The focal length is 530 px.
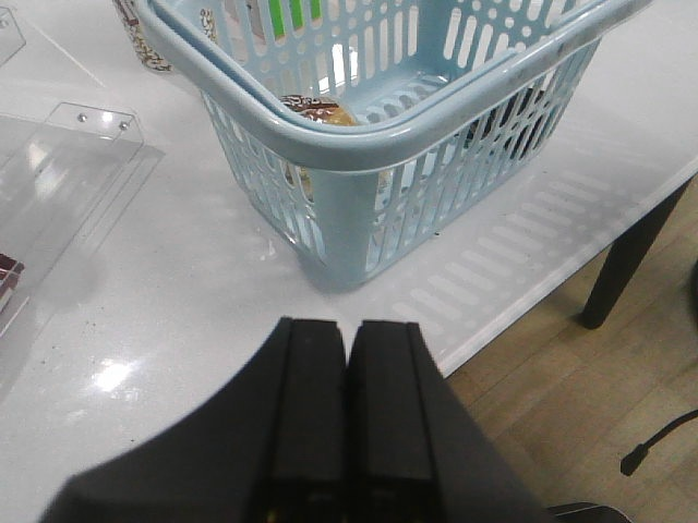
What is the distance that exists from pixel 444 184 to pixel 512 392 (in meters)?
0.89

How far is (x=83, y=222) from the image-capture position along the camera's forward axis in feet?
1.51

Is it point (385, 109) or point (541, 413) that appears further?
point (541, 413)

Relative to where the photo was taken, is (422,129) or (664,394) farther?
(664,394)

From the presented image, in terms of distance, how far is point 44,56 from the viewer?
608mm

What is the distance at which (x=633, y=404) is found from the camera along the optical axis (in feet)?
3.72

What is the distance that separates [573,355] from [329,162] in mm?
1114

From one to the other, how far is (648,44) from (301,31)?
0.40 metres

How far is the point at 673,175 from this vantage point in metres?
0.48

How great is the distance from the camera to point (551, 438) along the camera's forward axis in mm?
1097

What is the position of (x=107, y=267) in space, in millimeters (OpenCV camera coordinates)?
(-194, 24, 432)

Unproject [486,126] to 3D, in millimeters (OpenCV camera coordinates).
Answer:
(99, -79, 386)

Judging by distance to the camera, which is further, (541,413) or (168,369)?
(541,413)

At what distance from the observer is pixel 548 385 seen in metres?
1.17

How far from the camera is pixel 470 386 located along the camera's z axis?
3.843ft

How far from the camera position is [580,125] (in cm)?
51.9

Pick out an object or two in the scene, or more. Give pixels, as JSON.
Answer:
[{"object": "basket", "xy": [360, 120]}]

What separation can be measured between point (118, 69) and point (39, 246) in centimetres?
24.1
